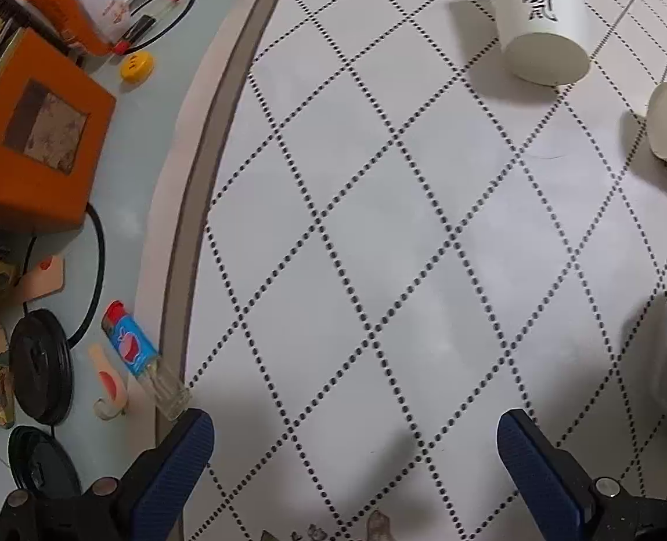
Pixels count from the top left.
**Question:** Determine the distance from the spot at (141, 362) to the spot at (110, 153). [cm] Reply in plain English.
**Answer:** A straight line from the spot at (141, 362) to the spot at (110, 153) would be 16.5 cm long.

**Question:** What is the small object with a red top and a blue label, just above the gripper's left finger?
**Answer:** It looks like a cigarette lighter with a clear body.

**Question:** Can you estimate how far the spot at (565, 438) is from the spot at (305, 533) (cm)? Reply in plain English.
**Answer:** Measured in 3D, the distance from the spot at (305, 533) to the spot at (565, 438) is 15.1 cm.

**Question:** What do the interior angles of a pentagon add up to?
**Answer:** 540 degrees

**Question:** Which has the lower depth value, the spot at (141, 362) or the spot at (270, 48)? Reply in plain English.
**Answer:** Between the spot at (141, 362) and the spot at (270, 48), the lens is nearest to the spot at (141, 362).

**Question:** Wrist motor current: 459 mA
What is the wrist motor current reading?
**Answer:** The wrist motor current is 459 mA.

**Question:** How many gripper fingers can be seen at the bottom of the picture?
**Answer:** There are two gripper fingers in view.

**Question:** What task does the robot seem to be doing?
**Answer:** The task isn't clear, as the gripper is open over a patterned surface and isn't holding anything.

